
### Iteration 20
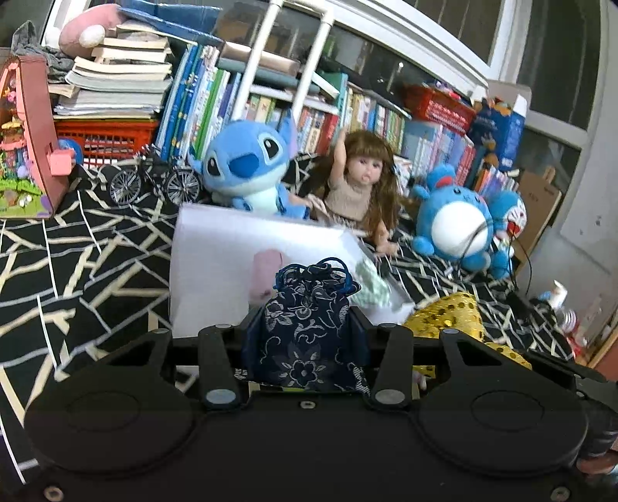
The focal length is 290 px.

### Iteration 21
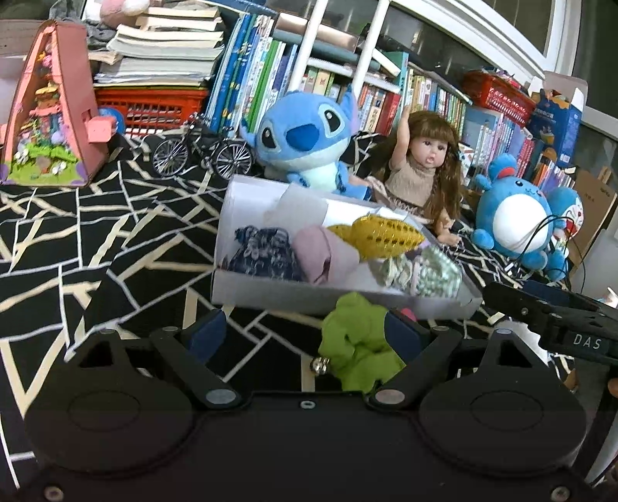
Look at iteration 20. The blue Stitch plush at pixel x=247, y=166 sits 42.2 cm from the camera.
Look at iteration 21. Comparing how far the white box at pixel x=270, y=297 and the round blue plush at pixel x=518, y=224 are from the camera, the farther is the round blue plush.

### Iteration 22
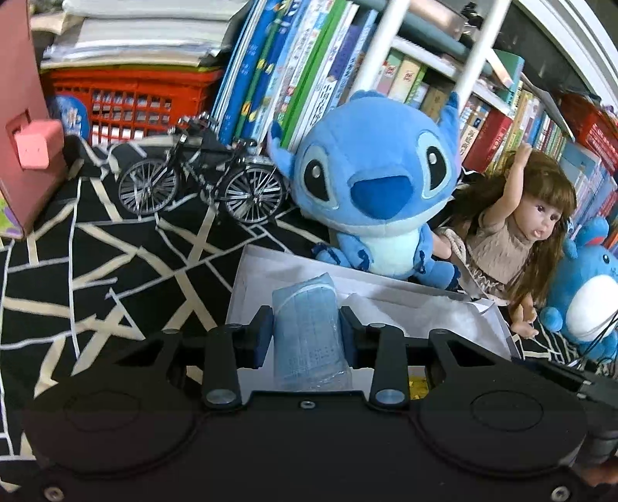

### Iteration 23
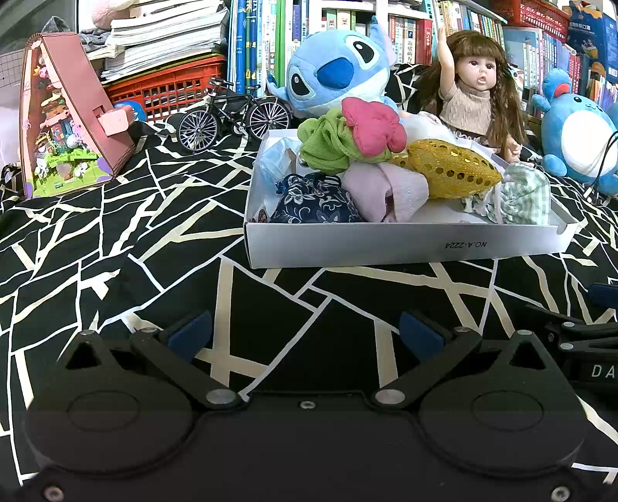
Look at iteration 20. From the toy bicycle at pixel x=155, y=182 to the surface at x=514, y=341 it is 70.5 cm.
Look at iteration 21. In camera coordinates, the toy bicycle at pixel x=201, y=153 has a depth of 43.1 cm.
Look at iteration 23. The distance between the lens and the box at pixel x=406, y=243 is 17.7 cm.
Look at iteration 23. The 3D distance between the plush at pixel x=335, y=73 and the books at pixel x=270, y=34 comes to 16.9 cm.
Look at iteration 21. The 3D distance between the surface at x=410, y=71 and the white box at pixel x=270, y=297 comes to 57.3 cm.
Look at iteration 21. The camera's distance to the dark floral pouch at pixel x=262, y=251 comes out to 25.1 cm.
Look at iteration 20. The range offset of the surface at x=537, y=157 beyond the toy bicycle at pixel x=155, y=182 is 33.1 cm.
